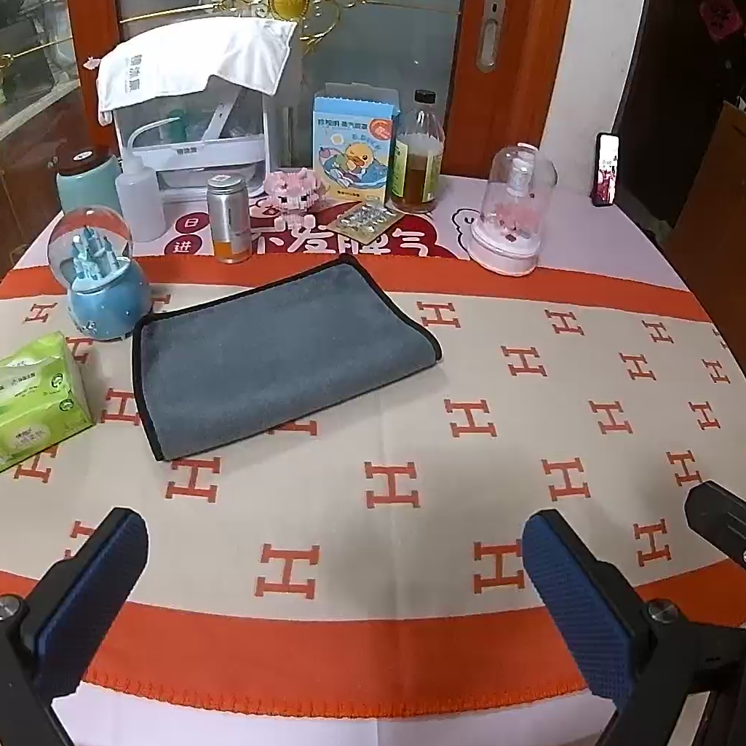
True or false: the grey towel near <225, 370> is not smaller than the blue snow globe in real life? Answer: true
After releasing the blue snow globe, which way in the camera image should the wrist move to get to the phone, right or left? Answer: right
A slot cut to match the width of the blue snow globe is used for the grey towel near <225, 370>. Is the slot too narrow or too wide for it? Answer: too narrow
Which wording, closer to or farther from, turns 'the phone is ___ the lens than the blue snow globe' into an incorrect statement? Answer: closer to
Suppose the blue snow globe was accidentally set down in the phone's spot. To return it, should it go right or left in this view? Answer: left
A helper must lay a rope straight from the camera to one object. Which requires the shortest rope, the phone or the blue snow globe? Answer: the blue snow globe
